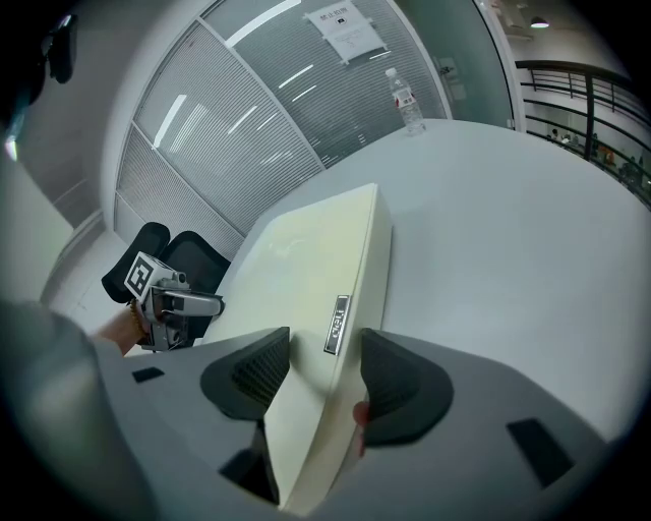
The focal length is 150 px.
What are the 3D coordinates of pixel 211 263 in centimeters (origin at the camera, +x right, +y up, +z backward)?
(-52.5, -2.7, -60.4)

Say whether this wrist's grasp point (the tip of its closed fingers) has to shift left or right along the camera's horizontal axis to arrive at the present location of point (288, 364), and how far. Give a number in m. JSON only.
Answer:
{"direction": "left", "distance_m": 0.019}

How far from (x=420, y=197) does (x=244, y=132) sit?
4.273 feet

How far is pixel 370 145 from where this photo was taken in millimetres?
574

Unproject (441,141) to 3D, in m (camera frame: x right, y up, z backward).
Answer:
(0.297, 0.297, -0.286)

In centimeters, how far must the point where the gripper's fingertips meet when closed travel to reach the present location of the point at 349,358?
3.1

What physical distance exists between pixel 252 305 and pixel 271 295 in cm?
2.6

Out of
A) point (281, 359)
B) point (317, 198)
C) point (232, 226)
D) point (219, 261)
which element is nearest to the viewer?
point (281, 359)

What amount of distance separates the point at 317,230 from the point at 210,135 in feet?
4.85

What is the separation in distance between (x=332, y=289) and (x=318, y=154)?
1.23 metres

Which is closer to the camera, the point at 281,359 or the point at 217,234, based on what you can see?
the point at 281,359

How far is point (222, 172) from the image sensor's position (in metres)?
1.07

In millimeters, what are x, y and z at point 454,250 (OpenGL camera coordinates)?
(138, 7, -139)

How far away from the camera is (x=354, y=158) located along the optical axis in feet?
1.82

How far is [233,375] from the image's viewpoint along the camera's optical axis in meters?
0.04

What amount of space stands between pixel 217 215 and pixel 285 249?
1652 millimetres

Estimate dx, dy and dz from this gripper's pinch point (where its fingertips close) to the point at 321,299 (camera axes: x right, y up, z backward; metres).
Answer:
(0.004, 0.022, -0.002)

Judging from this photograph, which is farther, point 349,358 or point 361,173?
point 361,173

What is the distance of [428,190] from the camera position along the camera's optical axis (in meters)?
0.21

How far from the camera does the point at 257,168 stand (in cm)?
107.5

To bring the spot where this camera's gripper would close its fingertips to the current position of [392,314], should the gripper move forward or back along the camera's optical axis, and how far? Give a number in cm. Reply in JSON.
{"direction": "forward", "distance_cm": 3.4}

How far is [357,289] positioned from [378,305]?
0.106 ft

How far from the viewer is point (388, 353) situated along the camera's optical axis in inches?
2.44

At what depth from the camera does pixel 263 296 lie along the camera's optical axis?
0.14 m

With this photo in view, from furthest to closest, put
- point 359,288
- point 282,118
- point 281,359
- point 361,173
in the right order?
point 282,118, point 361,173, point 359,288, point 281,359

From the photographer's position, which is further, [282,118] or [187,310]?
[282,118]

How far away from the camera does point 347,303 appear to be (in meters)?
0.10
